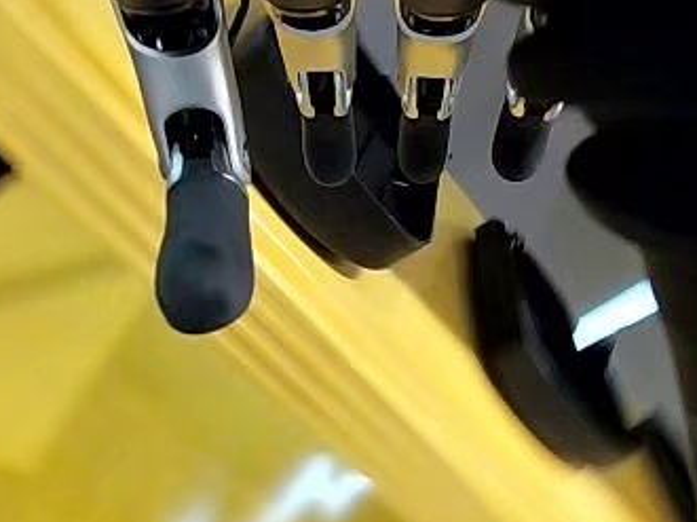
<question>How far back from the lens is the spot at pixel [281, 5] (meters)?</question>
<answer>0.14 meters</answer>
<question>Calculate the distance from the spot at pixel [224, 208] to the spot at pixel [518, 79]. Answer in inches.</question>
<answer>2 inches</answer>
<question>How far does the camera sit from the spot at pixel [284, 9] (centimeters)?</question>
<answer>14 centimeters</answer>
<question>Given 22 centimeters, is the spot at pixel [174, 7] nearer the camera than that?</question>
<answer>yes</answer>
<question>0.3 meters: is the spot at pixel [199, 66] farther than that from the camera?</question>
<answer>no</answer>
